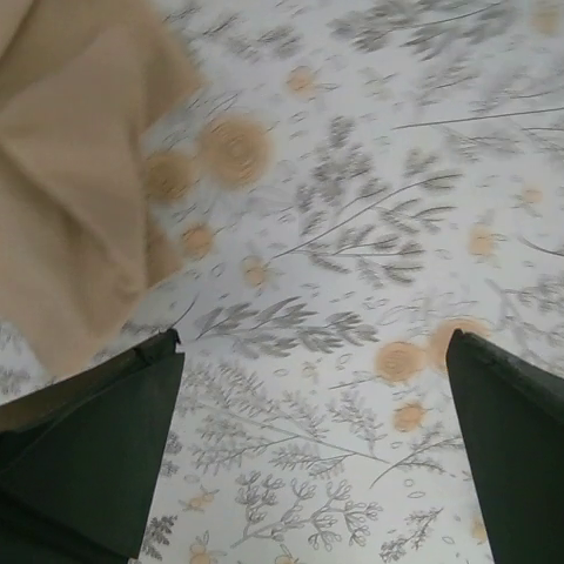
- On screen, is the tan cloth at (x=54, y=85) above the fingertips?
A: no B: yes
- B
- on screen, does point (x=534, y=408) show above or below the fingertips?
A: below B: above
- A
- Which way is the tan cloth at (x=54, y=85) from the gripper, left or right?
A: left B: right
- A
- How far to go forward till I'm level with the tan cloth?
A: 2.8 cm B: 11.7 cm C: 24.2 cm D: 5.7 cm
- B
